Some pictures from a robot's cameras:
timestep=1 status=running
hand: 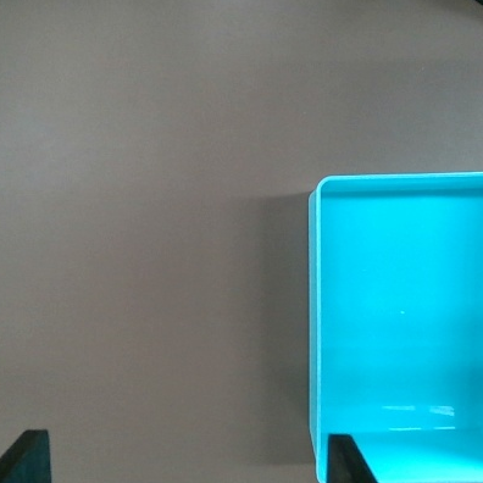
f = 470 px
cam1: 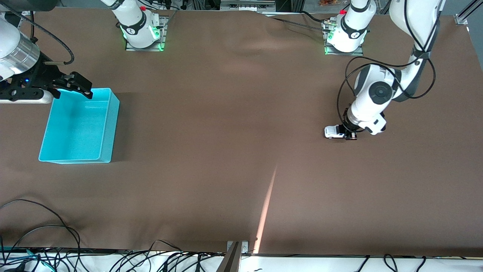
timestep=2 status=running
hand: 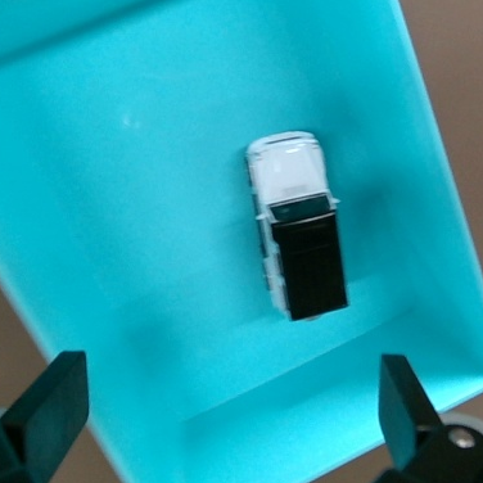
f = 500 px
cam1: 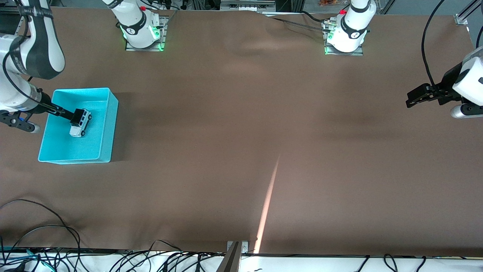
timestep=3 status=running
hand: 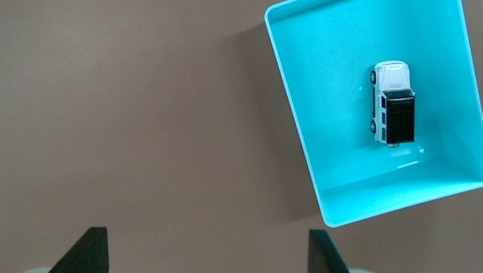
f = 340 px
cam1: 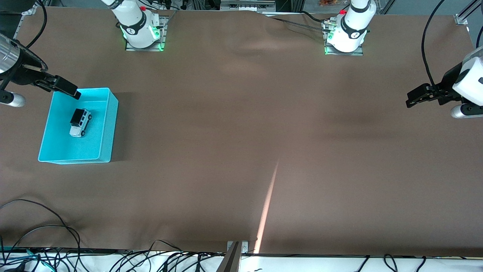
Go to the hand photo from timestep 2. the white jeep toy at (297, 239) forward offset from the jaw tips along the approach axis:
170 mm
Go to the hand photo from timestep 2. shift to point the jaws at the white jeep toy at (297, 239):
Right: 30 mm, up: 3 mm
